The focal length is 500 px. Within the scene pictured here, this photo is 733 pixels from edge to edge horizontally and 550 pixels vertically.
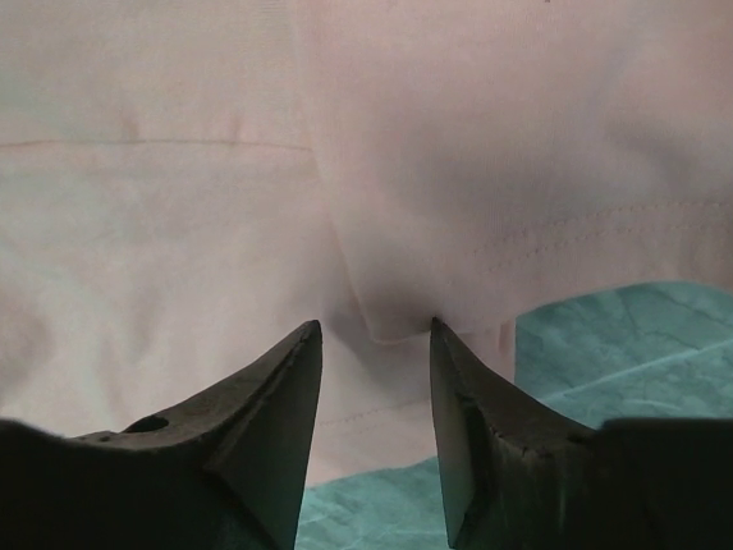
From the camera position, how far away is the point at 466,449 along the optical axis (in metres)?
0.075

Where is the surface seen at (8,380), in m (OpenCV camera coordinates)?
(-0.135, 0.040, 0.196)

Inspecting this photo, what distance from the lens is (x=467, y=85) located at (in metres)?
0.121

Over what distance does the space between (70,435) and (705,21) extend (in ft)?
0.824

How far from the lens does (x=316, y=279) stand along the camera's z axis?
0.511ft

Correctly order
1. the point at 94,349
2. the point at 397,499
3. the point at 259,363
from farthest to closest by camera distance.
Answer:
the point at 397,499 → the point at 94,349 → the point at 259,363

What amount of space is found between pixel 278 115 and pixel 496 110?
56 mm

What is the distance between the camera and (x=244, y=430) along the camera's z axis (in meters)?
0.075

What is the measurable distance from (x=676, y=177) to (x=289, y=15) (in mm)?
105

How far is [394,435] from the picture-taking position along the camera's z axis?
0.612 ft

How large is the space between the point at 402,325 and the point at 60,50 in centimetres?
11.9

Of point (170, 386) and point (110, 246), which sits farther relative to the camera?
point (170, 386)

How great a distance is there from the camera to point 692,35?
0.360 ft

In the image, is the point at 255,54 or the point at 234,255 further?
the point at 234,255

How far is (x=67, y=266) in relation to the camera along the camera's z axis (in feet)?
0.540

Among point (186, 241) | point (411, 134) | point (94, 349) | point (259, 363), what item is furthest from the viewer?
point (94, 349)

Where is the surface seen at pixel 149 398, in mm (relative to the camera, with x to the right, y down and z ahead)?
(-81, 46, 192)

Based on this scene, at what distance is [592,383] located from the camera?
0.163 meters

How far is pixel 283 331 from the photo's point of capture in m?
0.167

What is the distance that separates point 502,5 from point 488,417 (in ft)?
0.298

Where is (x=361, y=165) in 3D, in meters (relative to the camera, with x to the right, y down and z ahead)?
(-0.001, -0.029, 0.135)

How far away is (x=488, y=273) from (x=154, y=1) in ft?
0.365

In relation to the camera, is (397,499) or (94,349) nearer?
(94,349)
